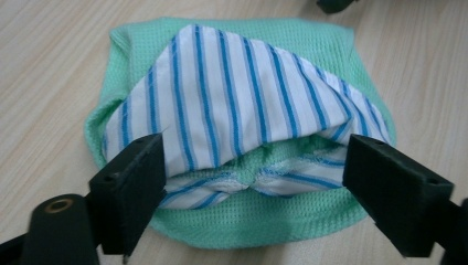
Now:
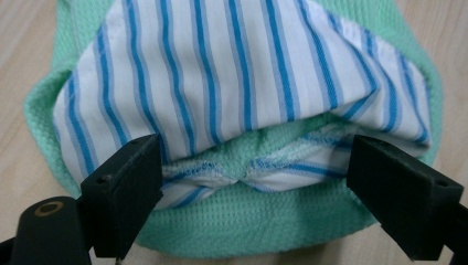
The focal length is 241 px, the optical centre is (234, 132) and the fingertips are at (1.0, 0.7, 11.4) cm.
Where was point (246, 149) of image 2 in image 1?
[256, 161]
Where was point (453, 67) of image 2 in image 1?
[406, 116]
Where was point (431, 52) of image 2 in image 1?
[390, 104]
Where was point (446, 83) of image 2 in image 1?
[401, 128]
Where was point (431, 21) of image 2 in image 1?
[390, 81]
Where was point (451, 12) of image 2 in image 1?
[404, 77]
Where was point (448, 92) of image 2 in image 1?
[402, 134]
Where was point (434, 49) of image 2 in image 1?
[392, 101]
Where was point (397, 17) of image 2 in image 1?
[366, 76]
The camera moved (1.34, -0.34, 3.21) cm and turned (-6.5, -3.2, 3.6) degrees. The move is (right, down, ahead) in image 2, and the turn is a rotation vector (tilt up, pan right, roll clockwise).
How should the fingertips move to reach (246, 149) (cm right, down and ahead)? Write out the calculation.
Same point in image 1: (256, 161)
Lens distortion: small
With the camera's turn undone = (256, 161) rotated by (6.5, 3.2, -3.6) degrees = (270, 132)
Disparity in x = 270 - 246 = 24 px
Pixels from centre = 270 - 234 = 36 px
Depth = (focal length * move right - pixels from centre * move ahead) / disparity = (241 * 1.34 - 36 * 3.21) / 24 = (322.94 - 115.56) / 24 = 207.38 / 24 = 8.6 cm
Right of the camera = (x - centre x) * depth / focal length = (246 - 234) * 8.6 / 241 = 0.4 cm
Down from the camera = (y - centre y) * depth / focal length = (149 - 132) * 8.6 / 241 = 0.6 cm
Offset = (right, down, depth) - fingertips = (0.4, 0.6, 8.6) - (1.0, 0.7, 11.4) = (-0.6, -0.1, -2.8) cm
Between the fingers? maybe
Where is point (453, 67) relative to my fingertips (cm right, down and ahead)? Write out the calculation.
Same point in image 1: (406, 116)
Lens distortion: small
With the camera's turn undone = (406, 116) rotated by (6.5, 3.2, -3.6) degrees = (428, 75)
Disparity in x = 428 - 453 = -25 px
Pixels from centre = 428 - 234 = 194 px
Depth = (focal length * move right - pixels from centre * move ahead) / disparity = (241 * 1.34 - 194 * 3.21) / (-25) = (322.94 - 622.74) / (-25) = -299.8 / (-25) = 12.0 cm
Right of the camera = (x - centre x) * depth / focal length = (453 - 234) * 12.0 / 241 = 10.9 cm
Down from the camera = (y - centre y) * depth / focal length = (67 - 132) * 12.0 / 241 = -3.2 cm
Offset = (right, down, depth) - fingertips = (10.9, -3.2, 12.0) - (1.0, 0.7, 11.4) = (9.9, -3.9, 0.6) cm
Between the fingers? no
